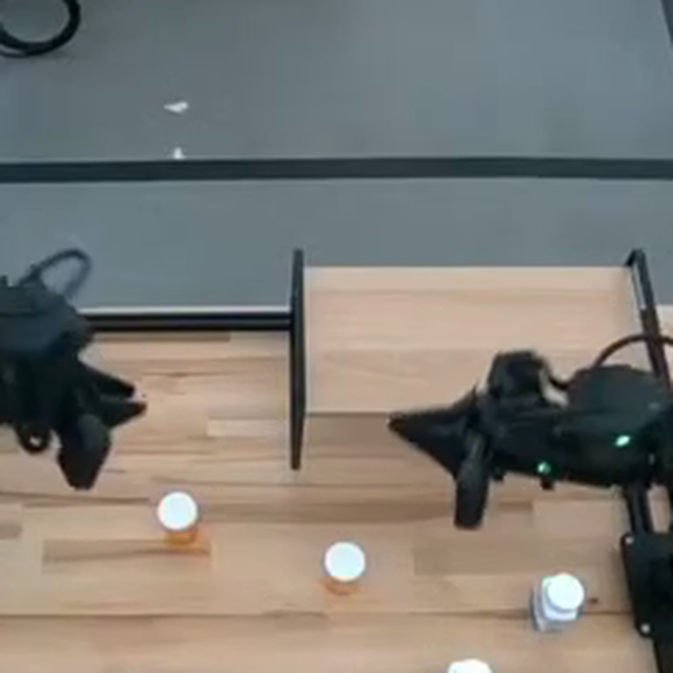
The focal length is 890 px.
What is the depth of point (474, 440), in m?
0.76
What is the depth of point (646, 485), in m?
0.74
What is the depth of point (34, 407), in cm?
70.2
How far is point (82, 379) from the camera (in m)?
0.77
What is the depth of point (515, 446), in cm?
73.4
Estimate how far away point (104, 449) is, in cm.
67.6
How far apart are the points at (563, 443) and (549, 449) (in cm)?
1.2
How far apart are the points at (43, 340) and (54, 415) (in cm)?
6.8
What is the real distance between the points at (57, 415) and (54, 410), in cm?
0.6
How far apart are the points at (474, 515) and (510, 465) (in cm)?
6.7
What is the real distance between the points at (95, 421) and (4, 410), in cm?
7.3
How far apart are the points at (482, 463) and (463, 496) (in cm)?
3.2
